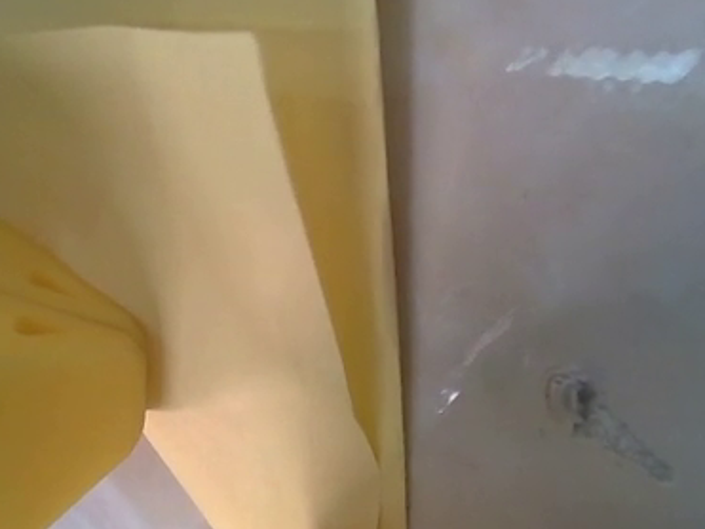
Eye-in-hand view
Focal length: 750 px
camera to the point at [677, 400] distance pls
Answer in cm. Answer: It's 6.1 centimeters away.
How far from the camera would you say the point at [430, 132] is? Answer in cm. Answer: I'd say 7.0 centimeters.
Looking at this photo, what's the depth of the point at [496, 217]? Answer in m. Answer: I'd say 0.068 meters.
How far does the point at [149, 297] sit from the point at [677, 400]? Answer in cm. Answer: It's about 6.3 centimeters.
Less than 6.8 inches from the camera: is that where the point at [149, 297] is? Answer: Yes
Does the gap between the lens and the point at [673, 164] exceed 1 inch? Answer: Yes
